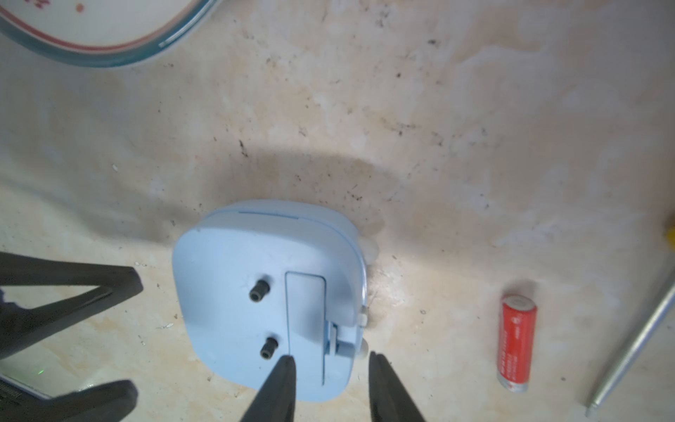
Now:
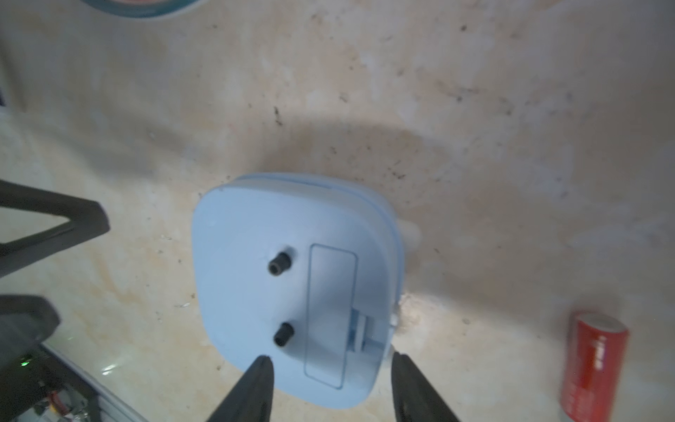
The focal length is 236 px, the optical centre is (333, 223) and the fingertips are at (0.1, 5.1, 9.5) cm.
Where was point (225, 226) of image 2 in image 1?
[205, 260]
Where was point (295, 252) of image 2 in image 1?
[272, 279]
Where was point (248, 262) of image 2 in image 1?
[230, 290]
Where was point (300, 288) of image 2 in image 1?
[280, 308]
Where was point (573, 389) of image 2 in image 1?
[503, 355]
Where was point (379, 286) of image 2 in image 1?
[346, 302]
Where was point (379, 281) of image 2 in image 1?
[346, 298]
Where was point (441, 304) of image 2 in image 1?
[402, 300]
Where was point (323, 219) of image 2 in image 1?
[294, 250]
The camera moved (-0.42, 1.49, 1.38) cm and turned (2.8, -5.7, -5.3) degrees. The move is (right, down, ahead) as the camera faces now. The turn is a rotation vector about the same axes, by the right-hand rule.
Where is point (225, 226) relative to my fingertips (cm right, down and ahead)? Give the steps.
Same point in image 1: (205, 260)
Lens distortion: small
Corrected for the turn = (205, 260) rotated by (-2.8, 5.7, 5.3) degrees = (230, 259)
Parallax in y = 259 - 226 = 33 px
Pixels from centre = 259 - 223 = 36 px
Depth = (focal length * move down - pixels from centre * move ahead) / parallax = (236 * 1.49 - 36 * 1.38) / 33 = (351.64 - 49.68) / 33 = 301.96 / 33 = 9.2 cm
Right of the camera = (x - centre x) * depth / focal length = (225 - 333) * 9.2 / 236 = -4.2 cm
Down from the camera = (y - centre y) * depth / focal length = (226 - 223) * 9.2 / 236 = 0.1 cm
From the fingertips = (right, down, depth) - fingertips = (-4.2, 0.1, 9.2) - (0.1, 5.1, 9.5) = (-4.3, -5.0, -0.3) cm
Between the fingers? no
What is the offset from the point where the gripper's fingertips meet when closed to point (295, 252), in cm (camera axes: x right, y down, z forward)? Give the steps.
Same point in image 1: (272, 279)
Lens distortion: small
Corrected for the turn = (272, 279) rotated by (-2.8, 5.7, 5.3) degrees = (291, 285)
Parallax in y = 285 - 252 = 33 px
Pixels from centre = 285 - 223 = 62 px
Depth = (focal length * move down - pixels from centre * move ahead) / parallax = (236 * 1.49 - 62 * 1.38) / 33 = (351.64 - 85.56) / 33 = 266.08 / 33 = 8.1 cm
Right of the camera = (x - centre x) * depth / focal length = (295 - 333) * 8.1 / 236 = -1.3 cm
Down from the camera = (y - centre y) * depth / focal length = (252 - 223) * 8.1 / 236 = 1.0 cm
From the fingertips = (right, down, depth) - fingertips = (-1.3, 1.0, 8.1) - (0.1, 5.1, 9.5) = (-1.4, -4.1, -1.4) cm
Between the fingers? no
